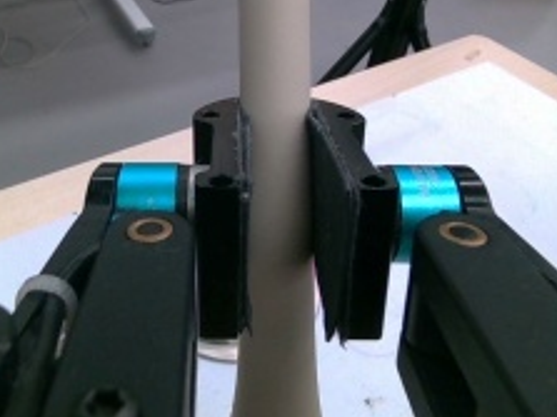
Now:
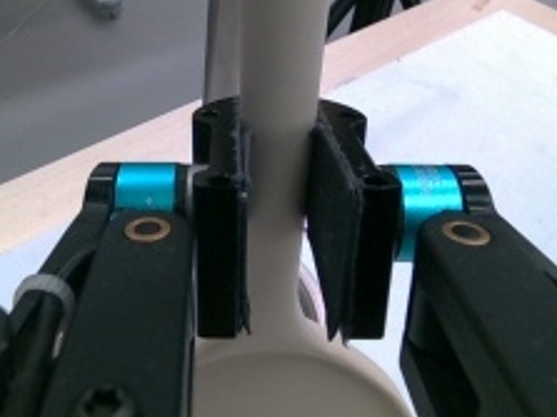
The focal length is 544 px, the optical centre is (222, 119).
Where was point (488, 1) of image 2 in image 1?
[478, 53]
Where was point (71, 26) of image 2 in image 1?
[108, 50]
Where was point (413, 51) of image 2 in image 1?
[408, 89]
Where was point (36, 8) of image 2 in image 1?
[77, 32]
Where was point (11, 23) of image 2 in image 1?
[53, 44]
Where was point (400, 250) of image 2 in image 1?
on the gripper
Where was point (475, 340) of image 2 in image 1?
on the gripper
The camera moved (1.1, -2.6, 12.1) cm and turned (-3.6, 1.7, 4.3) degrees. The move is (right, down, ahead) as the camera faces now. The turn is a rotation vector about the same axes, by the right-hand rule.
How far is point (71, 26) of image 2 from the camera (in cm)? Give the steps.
Same point in image 1: (108, 50)
Lens distortion: small
With the camera's turn undone = (108, 50) rotated by (3.6, -1.7, -4.3) degrees = (84, 24)
Disparity in x = 84 - 71 = 13 px
Pixels from centre = 84 - 222 = -138 px
Depth = (focal length * move right - pixels from centre * move ahead) / disparity = (544 * 1.1 - (-138) * 12.1) / 13 = (598.4 - (-1669.8)) / 13 = 2268.2 / 13 = 174.5 cm
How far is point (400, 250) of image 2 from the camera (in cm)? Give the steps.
Same point in image 1: it moves with the camera, so can't triangulate
Depth by eye ~ 8.0 cm
